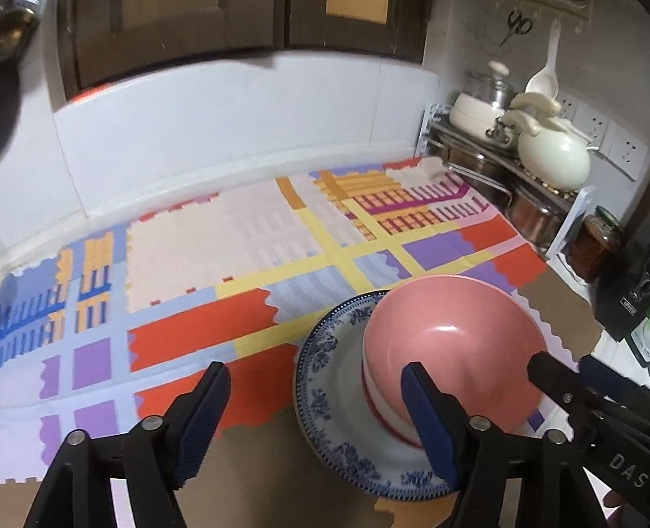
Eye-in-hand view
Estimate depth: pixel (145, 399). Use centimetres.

22.1

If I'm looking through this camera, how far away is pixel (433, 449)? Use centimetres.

7.1

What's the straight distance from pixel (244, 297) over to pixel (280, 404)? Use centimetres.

13.6

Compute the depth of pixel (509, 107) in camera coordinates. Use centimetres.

43.2

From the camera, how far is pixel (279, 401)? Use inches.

9.4

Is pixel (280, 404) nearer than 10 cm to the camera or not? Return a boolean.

False

